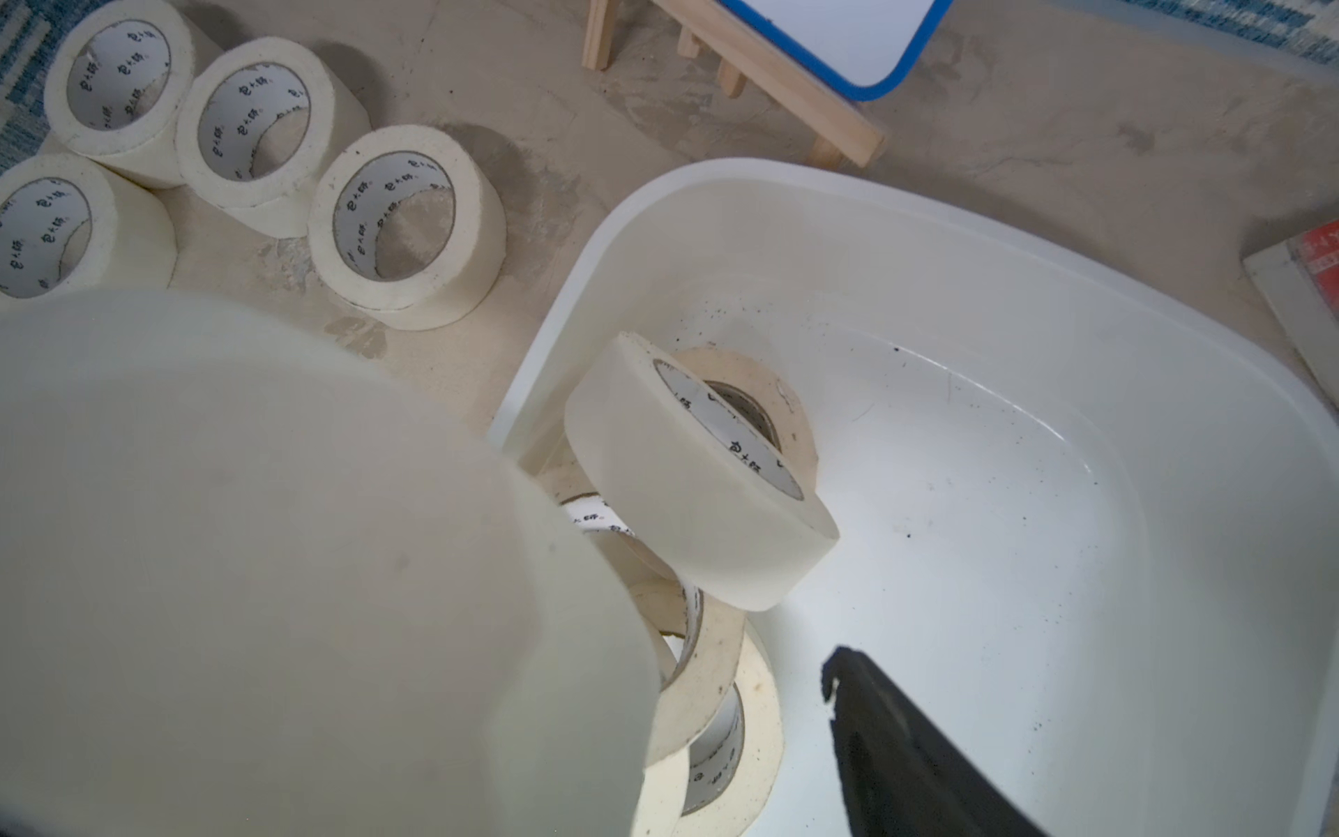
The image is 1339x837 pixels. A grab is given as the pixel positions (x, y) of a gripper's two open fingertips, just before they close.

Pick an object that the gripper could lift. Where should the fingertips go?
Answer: [[446, 207], [487, 159]]

